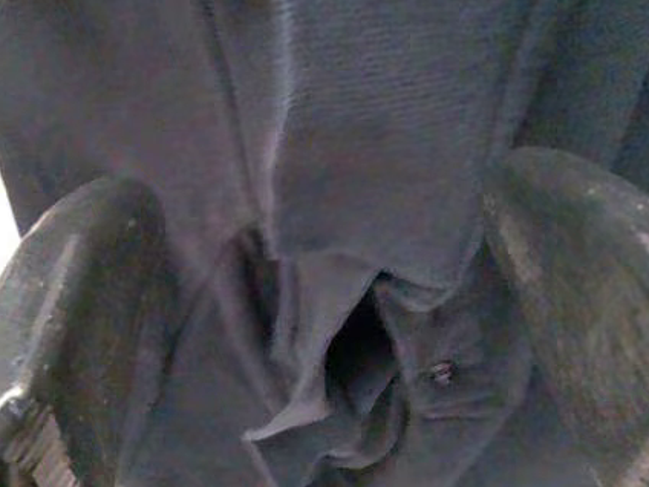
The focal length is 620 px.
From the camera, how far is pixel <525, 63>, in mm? 102 mm
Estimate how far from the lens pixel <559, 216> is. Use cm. 8.4 cm
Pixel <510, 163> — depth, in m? 0.094 m
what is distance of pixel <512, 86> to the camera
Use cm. 10.4 cm
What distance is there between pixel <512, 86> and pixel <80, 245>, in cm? 7.3 cm
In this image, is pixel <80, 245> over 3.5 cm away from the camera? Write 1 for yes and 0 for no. 1
